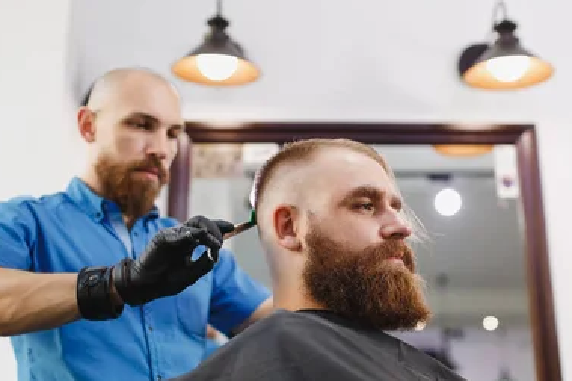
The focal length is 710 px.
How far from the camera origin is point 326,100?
9.05 ft

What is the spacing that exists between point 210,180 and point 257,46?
574 mm

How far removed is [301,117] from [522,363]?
1275 mm

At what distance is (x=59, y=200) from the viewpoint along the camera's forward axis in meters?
1.84

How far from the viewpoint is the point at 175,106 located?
6.41 ft

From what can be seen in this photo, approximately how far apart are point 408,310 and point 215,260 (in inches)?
16.1

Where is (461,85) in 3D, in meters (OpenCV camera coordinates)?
(0.70, -0.42, 2.80)

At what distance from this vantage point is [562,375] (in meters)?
2.48

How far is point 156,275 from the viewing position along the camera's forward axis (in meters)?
1.39

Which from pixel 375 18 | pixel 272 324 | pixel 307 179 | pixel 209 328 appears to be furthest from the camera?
pixel 375 18

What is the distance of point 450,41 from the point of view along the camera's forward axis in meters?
2.86

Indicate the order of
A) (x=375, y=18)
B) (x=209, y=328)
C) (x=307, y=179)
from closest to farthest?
(x=307, y=179) → (x=209, y=328) → (x=375, y=18)

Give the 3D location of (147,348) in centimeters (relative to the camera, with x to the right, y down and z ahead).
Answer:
(-33, 38, 171)

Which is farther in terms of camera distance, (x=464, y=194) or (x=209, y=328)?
(x=464, y=194)

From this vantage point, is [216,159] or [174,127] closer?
[174,127]

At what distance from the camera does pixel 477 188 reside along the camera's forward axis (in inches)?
111

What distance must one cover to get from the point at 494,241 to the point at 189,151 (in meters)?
1.28

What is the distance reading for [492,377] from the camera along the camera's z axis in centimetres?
334

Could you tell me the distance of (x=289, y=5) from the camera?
9.44ft

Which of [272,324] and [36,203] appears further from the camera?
[36,203]

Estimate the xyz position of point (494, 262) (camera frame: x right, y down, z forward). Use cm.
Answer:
(86, 30, 292)

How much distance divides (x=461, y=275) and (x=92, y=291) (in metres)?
2.43

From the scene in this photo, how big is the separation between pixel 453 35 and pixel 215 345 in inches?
60.8
